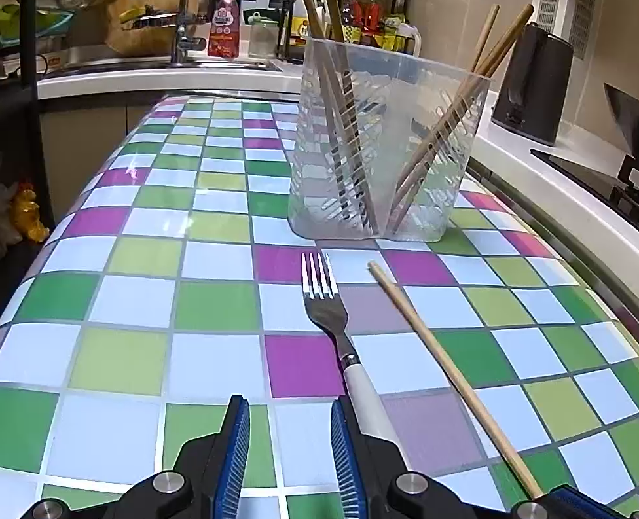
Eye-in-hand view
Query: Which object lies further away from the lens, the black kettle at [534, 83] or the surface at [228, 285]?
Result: The black kettle at [534, 83].
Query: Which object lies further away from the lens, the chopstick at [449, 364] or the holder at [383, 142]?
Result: The holder.
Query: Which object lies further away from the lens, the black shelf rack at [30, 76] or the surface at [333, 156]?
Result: The black shelf rack at [30, 76].
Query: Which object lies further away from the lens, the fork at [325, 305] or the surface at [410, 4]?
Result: The surface at [410, 4].
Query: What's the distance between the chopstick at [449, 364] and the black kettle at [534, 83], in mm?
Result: Around 723 mm.
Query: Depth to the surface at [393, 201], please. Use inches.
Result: Around 12.7 in.
